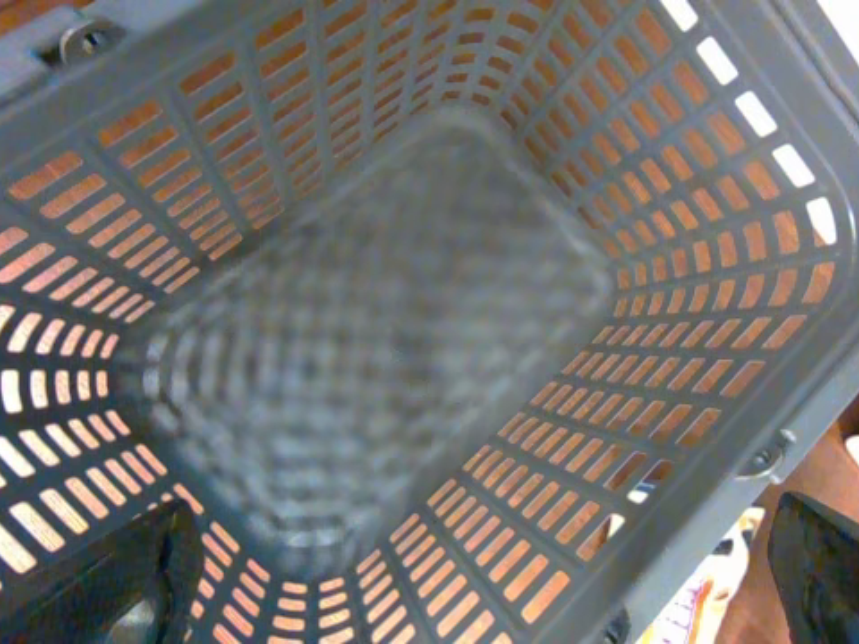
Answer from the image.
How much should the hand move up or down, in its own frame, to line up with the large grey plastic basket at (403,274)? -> 0.095 meters down
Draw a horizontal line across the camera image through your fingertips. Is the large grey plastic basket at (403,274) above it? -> yes
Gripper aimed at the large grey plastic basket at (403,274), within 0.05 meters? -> no
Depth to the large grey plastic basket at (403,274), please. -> 0.460 meters
